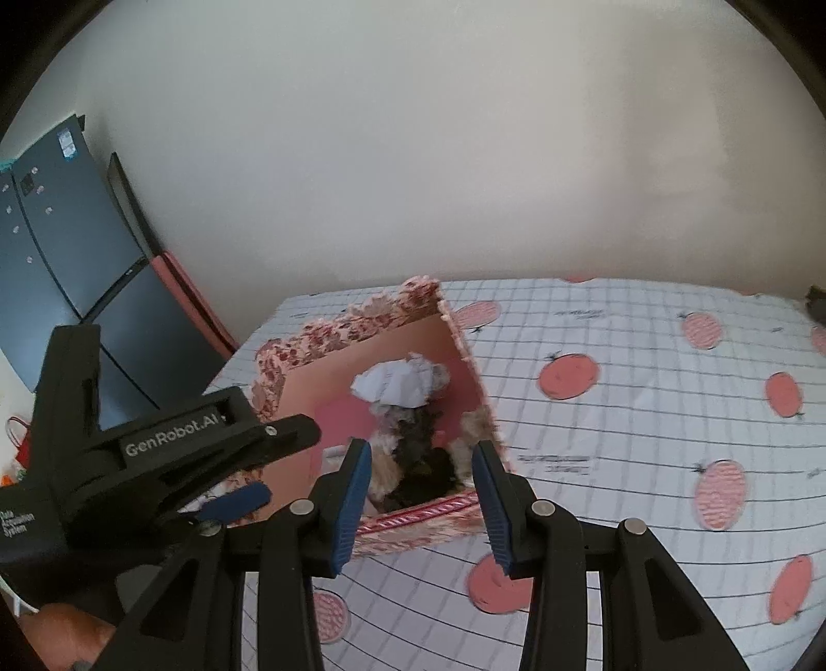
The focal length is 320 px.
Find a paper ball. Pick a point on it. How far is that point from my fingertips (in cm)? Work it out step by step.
Where the fingertips would meet: pixel (414, 454), depth ≈ 12.9 cm
Paper ball: pixel (398, 385), depth ≈ 28.9 cm
Forward = object depth - fingertip depth = 28.9 - 12.9 = 16.0 cm
Right of the fingertips ≈ -1.3 cm
Down from the fingertips ≈ -1.9 cm
Total distance = √(forward² + right² + down²) = √(16.0² + (-1.3)² + (-1.9)²) = 16.2 cm
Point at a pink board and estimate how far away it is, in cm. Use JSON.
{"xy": [191, 300], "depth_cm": 116.9}
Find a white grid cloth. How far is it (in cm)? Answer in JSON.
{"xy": [646, 413], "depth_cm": 23.8}
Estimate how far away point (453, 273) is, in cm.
57.8
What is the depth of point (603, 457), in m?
0.232
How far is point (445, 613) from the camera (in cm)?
19.3
